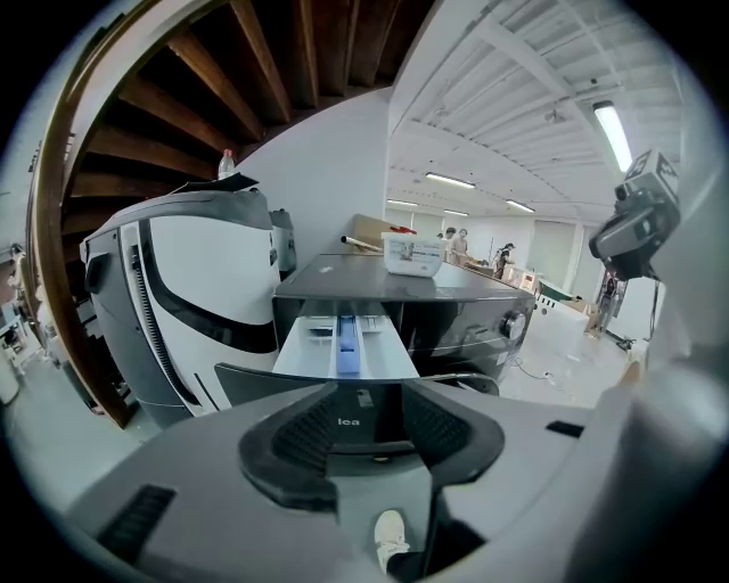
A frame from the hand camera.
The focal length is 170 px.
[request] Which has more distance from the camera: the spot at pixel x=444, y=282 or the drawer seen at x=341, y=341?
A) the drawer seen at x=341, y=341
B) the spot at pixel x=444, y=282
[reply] B)
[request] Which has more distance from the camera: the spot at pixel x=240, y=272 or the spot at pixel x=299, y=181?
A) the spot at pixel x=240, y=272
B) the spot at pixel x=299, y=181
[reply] B)
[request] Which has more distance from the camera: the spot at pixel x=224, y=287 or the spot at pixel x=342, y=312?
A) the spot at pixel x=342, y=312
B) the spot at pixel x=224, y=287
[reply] B)
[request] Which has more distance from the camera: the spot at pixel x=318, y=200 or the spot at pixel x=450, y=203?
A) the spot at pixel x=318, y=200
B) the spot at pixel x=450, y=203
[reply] B)
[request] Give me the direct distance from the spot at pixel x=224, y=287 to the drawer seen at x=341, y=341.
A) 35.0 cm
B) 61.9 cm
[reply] A)
